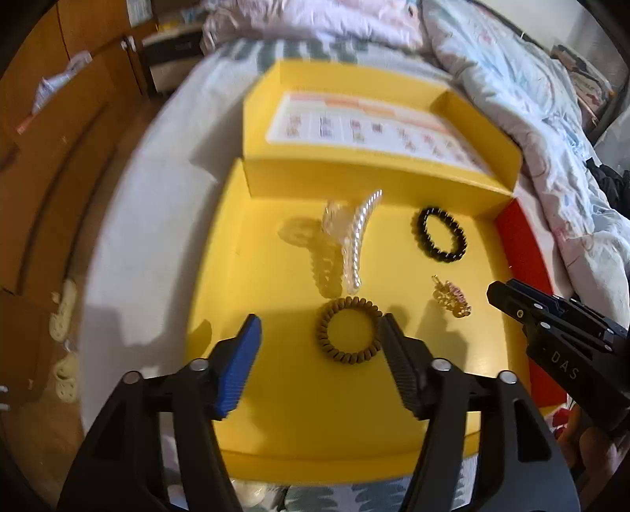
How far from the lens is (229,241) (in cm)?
19.8

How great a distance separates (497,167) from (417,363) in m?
0.315

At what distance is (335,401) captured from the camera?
163 mm

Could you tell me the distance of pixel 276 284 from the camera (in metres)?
0.207

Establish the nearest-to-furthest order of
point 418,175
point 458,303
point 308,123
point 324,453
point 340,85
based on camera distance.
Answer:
point 324,453 < point 458,303 < point 418,175 < point 308,123 < point 340,85

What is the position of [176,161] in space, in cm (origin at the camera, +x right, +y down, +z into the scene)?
(-17.7, -12.1, 25.5)

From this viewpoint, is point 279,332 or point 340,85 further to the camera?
point 340,85

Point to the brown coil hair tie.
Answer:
[349, 331]

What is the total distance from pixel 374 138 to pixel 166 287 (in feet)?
0.869

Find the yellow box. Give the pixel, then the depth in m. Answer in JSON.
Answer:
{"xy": [221, 252], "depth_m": 0.180}

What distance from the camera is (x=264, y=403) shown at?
15.9 cm

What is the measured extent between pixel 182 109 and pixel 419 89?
0.426 m

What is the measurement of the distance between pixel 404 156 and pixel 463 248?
0.384 ft

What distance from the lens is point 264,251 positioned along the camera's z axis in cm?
22.3

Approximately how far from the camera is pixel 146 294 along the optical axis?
18.7cm

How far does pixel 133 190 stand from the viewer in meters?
0.245

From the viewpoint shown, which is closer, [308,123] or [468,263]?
[468,263]

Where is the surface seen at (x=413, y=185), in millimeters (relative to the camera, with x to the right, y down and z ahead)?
(101, -75, 232)

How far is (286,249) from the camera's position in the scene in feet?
0.737
